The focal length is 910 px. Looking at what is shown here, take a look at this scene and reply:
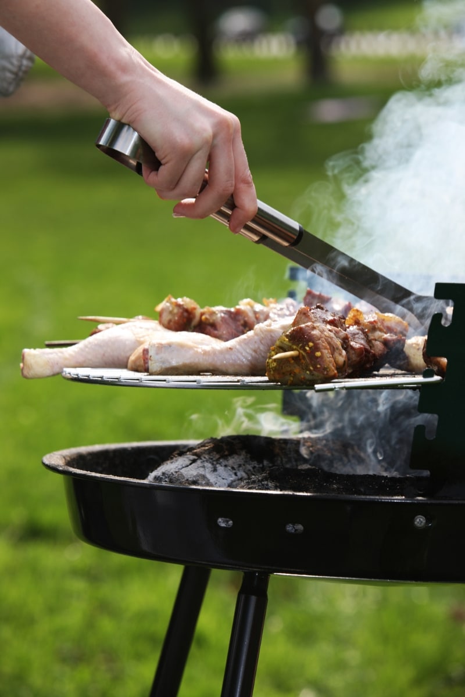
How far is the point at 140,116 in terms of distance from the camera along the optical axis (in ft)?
5.37

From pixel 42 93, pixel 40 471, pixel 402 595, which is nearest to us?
pixel 402 595

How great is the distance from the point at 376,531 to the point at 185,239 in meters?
10.5

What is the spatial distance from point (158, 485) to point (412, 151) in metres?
1.44

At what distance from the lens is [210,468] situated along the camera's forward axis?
198 cm

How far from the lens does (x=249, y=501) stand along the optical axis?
1.67 m

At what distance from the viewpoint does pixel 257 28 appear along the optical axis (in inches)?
1789

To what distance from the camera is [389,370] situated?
2.08 m

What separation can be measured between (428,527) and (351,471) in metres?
0.53

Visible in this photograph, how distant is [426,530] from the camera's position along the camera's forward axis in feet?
5.44

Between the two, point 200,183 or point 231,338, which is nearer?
point 200,183

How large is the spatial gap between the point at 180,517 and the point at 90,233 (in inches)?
439

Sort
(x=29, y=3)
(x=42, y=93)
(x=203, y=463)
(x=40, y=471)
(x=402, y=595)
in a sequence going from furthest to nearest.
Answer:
(x=42, y=93) > (x=40, y=471) > (x=402, y=595) > (x=203, y=463) > (x=29, y=3)

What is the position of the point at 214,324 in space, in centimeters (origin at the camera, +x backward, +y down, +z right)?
(-213, -5, -4)

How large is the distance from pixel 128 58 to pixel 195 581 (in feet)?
4.20

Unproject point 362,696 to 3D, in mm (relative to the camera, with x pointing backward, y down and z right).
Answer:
(-3328, 1266, 473)

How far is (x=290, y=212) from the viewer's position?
11.4 meters

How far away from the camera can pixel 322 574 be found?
1.70 metres

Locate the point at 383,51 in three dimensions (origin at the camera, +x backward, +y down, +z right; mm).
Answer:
(-33938, -11030, 5617)

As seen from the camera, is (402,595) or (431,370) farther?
(402,595)

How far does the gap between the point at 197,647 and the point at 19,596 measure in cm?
79

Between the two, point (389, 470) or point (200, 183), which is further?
point (389, 470)

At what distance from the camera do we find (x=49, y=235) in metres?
12.4
